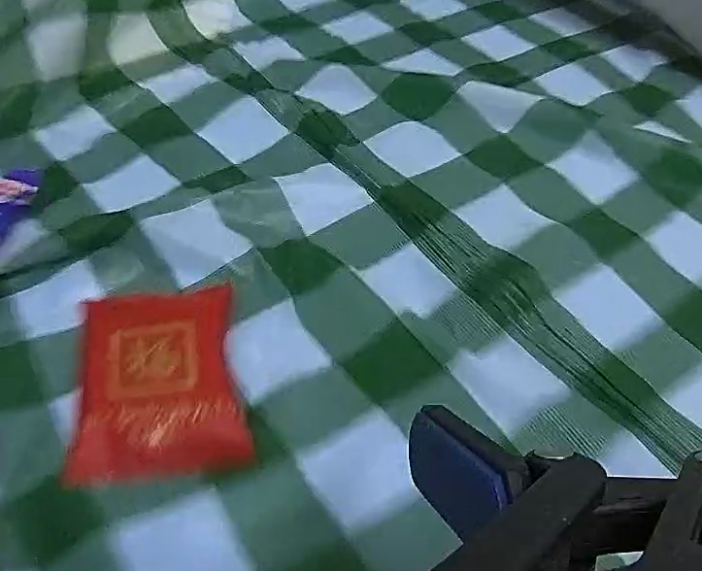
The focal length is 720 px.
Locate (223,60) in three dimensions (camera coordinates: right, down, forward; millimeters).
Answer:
(-65, -119, 370)

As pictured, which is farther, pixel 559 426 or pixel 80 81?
pixel 80 81

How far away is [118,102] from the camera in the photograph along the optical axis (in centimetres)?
34.0

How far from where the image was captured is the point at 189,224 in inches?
11.09

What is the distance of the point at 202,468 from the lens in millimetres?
210

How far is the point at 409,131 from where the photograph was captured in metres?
0.328

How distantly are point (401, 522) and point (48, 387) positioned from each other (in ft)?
0.399

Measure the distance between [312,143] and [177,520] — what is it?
184 mm

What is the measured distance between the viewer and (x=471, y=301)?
26.1cm

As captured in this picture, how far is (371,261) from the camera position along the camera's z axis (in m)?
0.274

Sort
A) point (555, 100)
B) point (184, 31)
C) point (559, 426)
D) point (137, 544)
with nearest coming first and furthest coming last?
point (137, 544) < point (559, 426) < point (555, 100) < point (184, 31)

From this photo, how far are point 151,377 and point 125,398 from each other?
0.012 m

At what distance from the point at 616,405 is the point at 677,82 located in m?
0.229

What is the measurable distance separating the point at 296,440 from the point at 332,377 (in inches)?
1.05

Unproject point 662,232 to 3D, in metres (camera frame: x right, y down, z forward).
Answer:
(0.133, -0.020, 0.288)

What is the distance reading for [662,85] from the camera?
367 millimetres

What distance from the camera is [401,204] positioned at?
0.971 ft

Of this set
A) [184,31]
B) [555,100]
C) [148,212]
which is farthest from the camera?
[184,31]

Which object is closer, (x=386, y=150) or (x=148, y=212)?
(x=148, y=212)

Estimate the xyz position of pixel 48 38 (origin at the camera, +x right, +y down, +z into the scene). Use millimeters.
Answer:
(-153, -128, 336)

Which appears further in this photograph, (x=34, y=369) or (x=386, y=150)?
(x=386, y=150)

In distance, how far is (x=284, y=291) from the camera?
0.863 ft

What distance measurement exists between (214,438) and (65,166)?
15.9 cm
